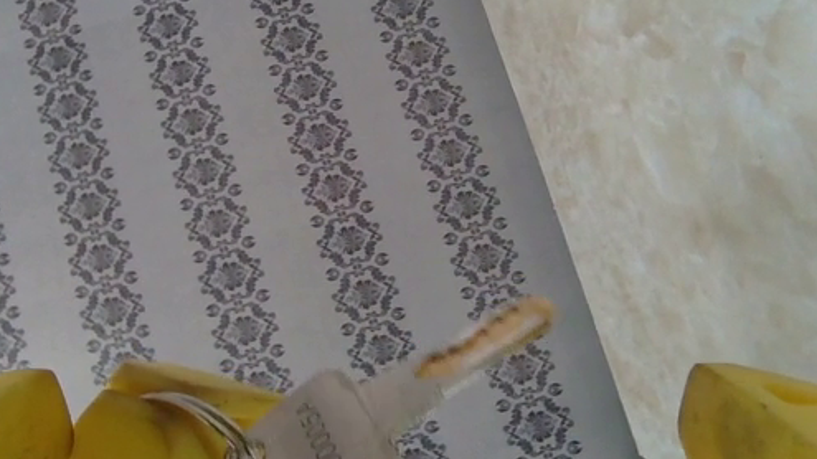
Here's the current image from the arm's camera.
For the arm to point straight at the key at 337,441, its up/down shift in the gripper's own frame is 1.2 centimeters down.
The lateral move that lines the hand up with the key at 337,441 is 0.5 centimeters left.
